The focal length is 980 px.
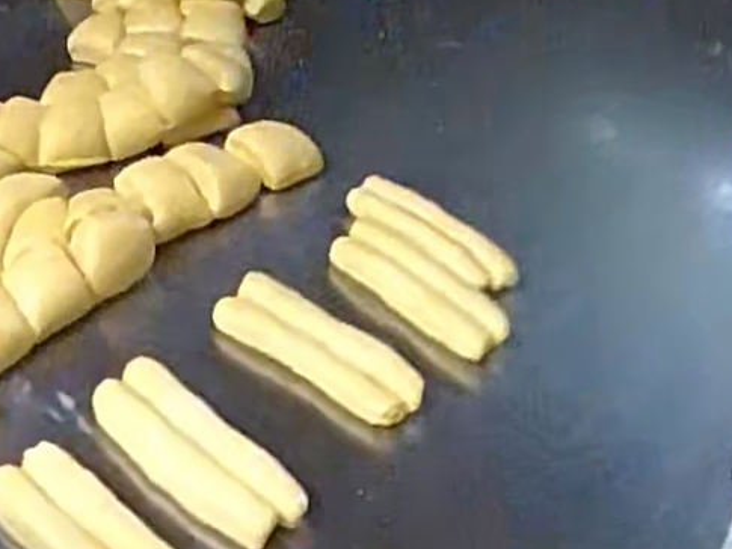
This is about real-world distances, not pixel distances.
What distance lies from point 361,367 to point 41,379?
0.151m

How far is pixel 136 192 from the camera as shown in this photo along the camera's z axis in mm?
534

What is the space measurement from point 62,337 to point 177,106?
0.653ft

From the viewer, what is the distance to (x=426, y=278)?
502 millimetres

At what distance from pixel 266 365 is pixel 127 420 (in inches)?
2.86

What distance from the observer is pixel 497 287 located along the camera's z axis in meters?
0.500

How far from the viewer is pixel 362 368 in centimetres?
45.4

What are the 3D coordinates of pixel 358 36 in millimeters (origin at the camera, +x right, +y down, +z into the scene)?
(-6, -196, 802)

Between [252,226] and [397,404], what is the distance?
0.514 ft

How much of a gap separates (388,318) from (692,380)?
0.461 ft

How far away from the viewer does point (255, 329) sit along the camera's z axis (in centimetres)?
47.2

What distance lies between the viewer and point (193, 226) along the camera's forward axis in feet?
1.766

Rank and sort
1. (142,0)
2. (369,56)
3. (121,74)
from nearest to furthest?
1. (121,74)
2. (142,0)
3. (369,56)

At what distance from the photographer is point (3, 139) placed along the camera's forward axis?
571 millimetres

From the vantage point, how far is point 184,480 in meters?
0.410

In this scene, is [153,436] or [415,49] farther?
[415,49]

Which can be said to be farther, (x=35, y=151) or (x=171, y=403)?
(x=35, y=151)

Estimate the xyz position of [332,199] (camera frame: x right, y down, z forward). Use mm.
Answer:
(-19, -43, 562)

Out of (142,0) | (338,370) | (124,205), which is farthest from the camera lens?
(142,0)

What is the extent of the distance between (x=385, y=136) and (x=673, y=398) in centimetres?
52.3

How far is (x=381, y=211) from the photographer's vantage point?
1.767ft

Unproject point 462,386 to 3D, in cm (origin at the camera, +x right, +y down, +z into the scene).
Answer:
(4.4, 5.2, 46.6)

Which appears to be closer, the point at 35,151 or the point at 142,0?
the point at 35,151
